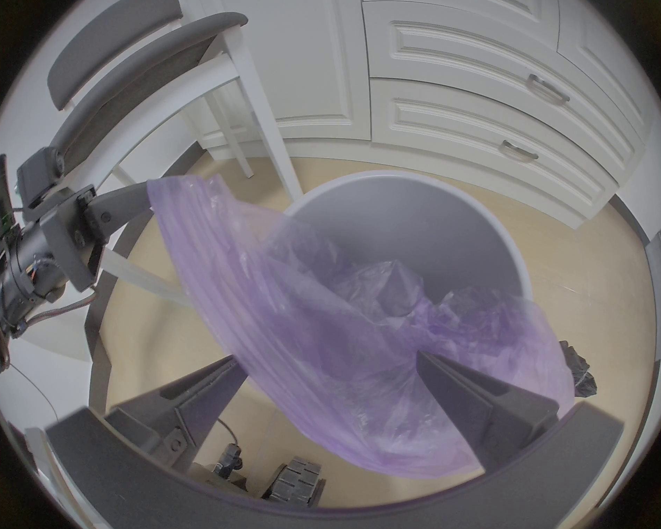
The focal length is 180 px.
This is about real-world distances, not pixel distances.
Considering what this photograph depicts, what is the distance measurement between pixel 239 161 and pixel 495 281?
747 millimetres

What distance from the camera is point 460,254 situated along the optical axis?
0.172m

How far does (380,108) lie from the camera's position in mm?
361

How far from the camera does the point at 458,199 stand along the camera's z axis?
14.5 cm

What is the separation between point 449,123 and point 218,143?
0.863m

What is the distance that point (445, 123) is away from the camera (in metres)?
0.326

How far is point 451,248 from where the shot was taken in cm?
17.8

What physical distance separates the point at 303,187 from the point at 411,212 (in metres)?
0.432

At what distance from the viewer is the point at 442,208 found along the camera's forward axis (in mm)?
162

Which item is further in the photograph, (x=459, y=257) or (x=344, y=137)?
(x=344, y=137)

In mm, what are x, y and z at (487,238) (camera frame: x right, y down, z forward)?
(147, -24, 135)

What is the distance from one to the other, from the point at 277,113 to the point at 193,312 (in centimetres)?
64.1

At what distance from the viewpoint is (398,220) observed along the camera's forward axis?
19.5 centimetres

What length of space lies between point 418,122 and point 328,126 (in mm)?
255

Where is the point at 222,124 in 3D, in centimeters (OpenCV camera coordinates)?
(-33.2, -42.8, 41.3)

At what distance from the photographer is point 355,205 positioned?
187 millimetres

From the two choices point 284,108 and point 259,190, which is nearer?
point 284,108

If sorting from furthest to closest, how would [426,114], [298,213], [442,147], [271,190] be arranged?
[271,190] > [442,147] > [426,114] > [298,213]

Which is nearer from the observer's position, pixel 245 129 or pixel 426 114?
pixel 426 114

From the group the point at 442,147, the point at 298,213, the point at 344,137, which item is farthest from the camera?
the point at 344,137

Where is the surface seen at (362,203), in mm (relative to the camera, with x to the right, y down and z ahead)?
(34, -65, 187)

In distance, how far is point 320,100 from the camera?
385mm

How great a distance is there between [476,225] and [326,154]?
56.5 cm
